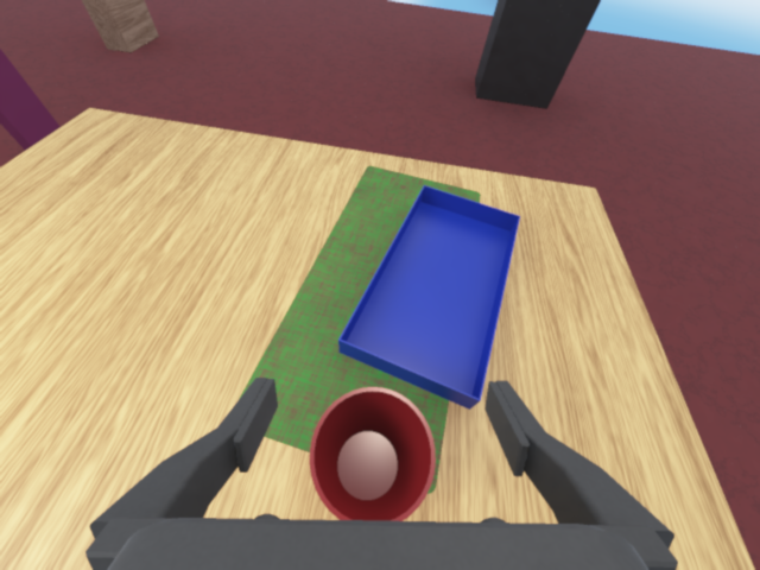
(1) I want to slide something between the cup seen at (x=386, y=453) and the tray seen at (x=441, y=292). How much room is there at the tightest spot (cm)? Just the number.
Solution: 5.1
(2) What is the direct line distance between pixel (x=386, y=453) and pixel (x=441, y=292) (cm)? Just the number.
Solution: 19.8
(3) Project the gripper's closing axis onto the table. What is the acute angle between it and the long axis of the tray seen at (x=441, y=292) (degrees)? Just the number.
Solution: 68
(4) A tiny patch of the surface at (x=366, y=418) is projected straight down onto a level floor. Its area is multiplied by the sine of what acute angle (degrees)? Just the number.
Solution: 9
